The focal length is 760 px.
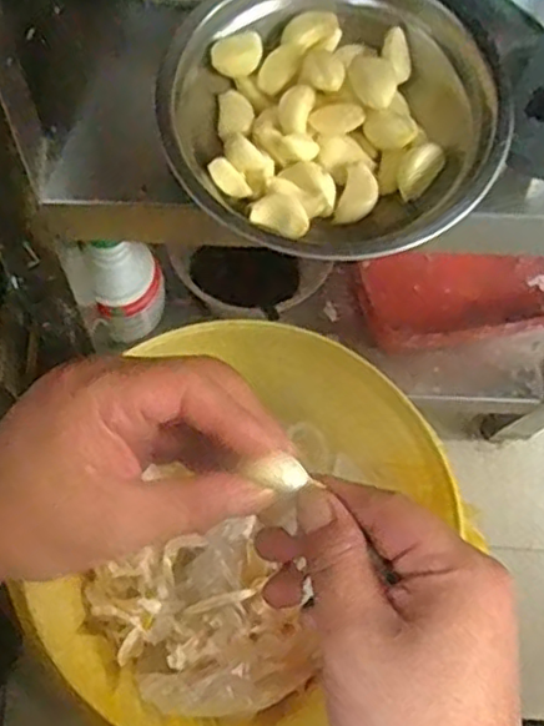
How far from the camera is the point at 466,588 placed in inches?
10.20

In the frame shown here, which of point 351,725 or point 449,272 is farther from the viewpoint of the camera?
point 449,272

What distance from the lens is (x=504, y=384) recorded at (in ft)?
2.358

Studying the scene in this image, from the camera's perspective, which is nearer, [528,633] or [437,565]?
[437,565]

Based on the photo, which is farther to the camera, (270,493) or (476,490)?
(476,490)

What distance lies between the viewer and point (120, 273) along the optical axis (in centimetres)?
59.3

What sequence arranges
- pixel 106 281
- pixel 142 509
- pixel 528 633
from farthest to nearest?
pixel 528 633 > pixel 106 281 > pixel 142 509

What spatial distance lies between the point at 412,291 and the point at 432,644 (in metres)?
0.508

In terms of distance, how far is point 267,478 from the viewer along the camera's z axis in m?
0.298

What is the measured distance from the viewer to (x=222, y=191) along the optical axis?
0.386 m

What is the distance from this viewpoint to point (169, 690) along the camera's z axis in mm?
501

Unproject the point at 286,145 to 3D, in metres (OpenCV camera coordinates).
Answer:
(0.006, -0.106, 0.386)

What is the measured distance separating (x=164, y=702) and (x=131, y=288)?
0.315 meters

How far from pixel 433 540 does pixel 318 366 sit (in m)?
0.300

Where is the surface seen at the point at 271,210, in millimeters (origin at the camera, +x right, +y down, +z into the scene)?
(-1, -73, 375)

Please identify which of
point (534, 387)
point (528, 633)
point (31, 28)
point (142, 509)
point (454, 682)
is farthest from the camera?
point (528, 633)

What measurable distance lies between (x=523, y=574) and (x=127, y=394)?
657 mm

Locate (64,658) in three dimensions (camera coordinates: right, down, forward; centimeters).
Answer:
(-13.0, 18.6, 45.1)

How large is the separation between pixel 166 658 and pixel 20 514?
1.018ft

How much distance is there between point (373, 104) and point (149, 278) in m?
0.268

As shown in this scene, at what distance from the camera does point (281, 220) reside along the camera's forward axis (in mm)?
372

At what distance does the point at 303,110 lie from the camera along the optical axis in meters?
0.397

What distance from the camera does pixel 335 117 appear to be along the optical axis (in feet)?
1.309
